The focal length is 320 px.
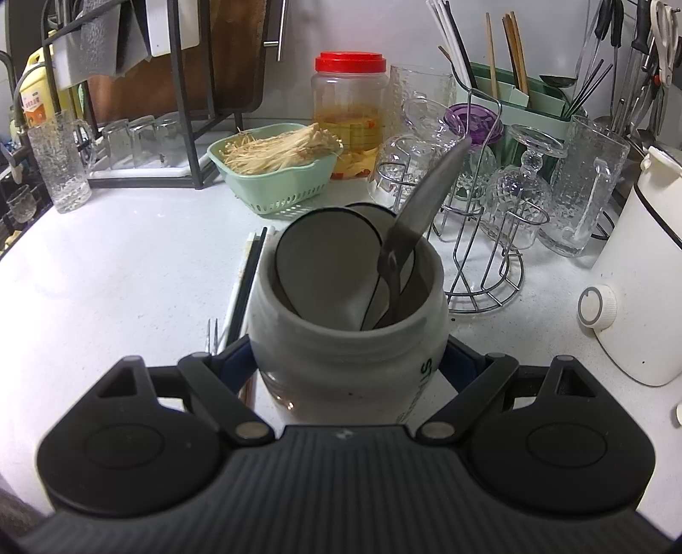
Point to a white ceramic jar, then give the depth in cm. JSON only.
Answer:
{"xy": [341, 379], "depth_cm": 7.8}

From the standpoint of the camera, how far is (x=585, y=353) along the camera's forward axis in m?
0.218

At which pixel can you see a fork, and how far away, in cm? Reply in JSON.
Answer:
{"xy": [216, 339], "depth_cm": 22.6}

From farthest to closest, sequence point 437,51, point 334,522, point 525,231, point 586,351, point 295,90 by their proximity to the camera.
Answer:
point 295,90
point 437,51
point 525,231
point 586,351
point 334,522

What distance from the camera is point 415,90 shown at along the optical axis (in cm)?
31.8

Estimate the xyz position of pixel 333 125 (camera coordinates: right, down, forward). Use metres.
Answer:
(-0.015, -0.175, 0.369)

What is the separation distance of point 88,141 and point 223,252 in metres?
0.393

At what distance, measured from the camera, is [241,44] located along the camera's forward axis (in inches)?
13.47

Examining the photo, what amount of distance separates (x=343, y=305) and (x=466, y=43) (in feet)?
1.443

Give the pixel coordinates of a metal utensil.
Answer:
[426,200]

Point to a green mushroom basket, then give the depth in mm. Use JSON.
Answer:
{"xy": [277, 166], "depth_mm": 316}

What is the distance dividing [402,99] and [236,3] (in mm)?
282

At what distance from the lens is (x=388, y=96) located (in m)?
0.360

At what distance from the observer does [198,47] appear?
0.321 metres

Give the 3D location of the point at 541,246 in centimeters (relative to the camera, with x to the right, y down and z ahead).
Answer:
(23.5, -2.3, 32.8)

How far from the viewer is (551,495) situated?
0.109ft

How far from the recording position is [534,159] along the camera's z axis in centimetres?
23.6

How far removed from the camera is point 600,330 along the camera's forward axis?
0.217m

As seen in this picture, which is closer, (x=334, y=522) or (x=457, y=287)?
(x=334, y=522)

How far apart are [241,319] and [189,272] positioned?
3.34 inches

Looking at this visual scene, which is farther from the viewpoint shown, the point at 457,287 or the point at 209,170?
the point at 209,170
